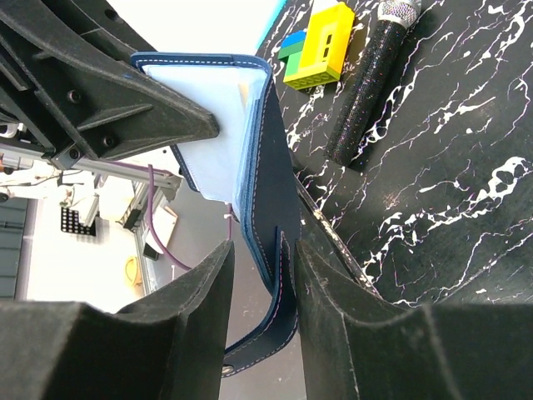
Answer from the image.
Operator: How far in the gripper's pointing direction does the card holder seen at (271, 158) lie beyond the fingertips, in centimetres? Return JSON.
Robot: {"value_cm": 2.5}
